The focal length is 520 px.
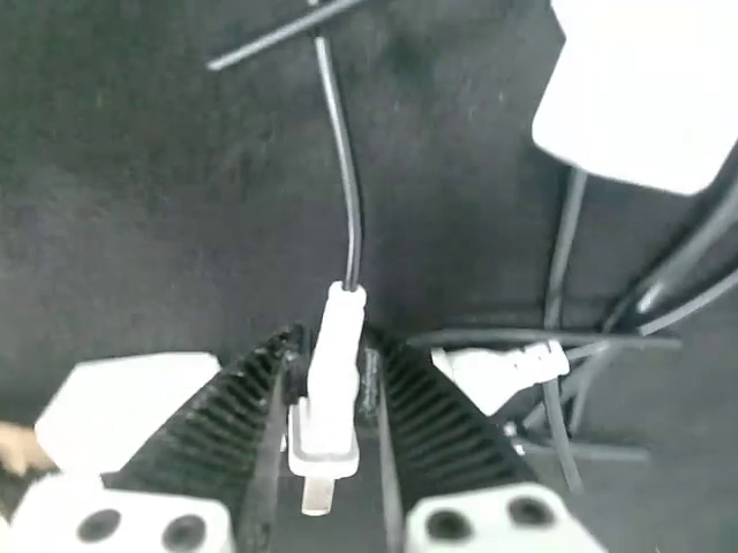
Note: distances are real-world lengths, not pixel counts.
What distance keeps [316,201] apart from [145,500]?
8.2 centimetres

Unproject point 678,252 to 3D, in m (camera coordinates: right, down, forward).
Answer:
(0.085, -0.004, 0.142)

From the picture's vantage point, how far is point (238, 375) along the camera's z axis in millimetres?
109

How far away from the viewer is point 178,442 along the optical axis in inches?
3.55

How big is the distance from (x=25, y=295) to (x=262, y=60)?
3.94 inches

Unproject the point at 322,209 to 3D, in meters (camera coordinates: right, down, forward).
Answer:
(-0.010, -0.016, 0.138)

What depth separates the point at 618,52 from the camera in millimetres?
88

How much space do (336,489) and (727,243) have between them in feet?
0.53

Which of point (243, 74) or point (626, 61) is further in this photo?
point (243, 74)

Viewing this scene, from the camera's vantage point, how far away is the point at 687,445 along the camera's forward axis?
7.77 inches

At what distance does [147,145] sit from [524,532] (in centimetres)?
11.4

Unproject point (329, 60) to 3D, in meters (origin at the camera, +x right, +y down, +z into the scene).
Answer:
(-0.007, -0.043, 0.108)

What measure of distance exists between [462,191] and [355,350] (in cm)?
5.0

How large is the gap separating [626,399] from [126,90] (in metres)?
0.18

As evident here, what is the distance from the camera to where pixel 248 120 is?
0.12 metres

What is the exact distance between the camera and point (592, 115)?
0.306 ft

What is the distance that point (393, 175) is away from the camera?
0.436 feet

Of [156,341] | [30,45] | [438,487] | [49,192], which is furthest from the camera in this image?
[156,341]

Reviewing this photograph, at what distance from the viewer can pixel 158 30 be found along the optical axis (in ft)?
0.37

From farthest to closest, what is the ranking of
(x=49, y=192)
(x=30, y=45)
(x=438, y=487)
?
1. (x=49, y=192)
2. (x=30, y=45)
3. (x=438, y=487)

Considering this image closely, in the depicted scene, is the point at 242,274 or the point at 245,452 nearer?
the point at 245,452

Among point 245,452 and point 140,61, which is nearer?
point 245,452

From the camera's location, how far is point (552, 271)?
148 mm
